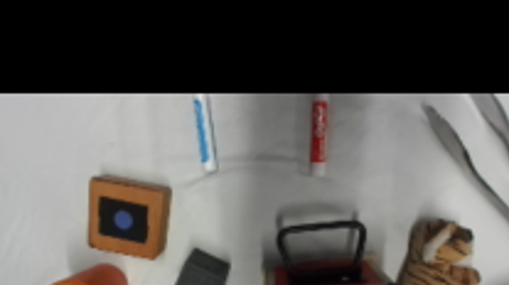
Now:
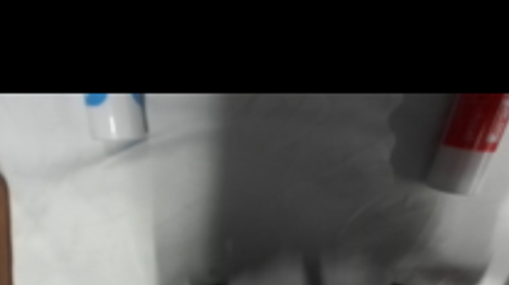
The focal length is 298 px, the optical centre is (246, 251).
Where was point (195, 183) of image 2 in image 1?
[233, 182]
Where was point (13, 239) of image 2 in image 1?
[171, 209]
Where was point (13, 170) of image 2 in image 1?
[174, 184]
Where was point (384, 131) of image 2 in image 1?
[292, 158]
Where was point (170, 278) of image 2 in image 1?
[226, 220]
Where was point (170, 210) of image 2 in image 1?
[225, 192]
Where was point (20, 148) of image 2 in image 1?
[178, 177]
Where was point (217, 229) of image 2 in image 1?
[242, 198]
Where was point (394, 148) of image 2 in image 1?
[297, 163]
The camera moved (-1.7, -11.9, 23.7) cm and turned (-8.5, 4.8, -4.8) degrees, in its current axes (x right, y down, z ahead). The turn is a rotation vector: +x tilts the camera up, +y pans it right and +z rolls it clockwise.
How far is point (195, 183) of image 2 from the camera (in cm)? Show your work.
In image 1: (233, 182)
Lens distortion: small
With the camera's turn undone = (233, 182) rotated by (8.5, -4.8, 4.8) degrees = (215, 131)
Shift in y = 131 - 183 = -52 px
Pixels from centre = 131 - 251 = -120 px
Depth = (focal length * move down - pixels from centre * move ahead) / shift = (298 * (-11.9) - (-120) * 23.7) / (-52) = (-3546.2 - (-2844)) / (-52) = -702.2 / (-52) = 13.5 cm
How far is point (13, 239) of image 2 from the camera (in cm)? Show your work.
In image 1: (171, 209)
Lens distortion: small
With the camera's turn undone = (171, 209) rotated by (8.5, -4.8, 4.8) degrees = (147, 153)
Shift in x = 147 - 13 = 134 px
Pixels from centre = 147 - 246 = -99 px
Depth = (focal length * move right - pixels from centre * move ahead) / shift = (298 * (-1.7) - (-99) * 23.7) / 134 = (-506.6 - (-2346.3)) / 134 = 1839.7 / 134 = 13.7 cm
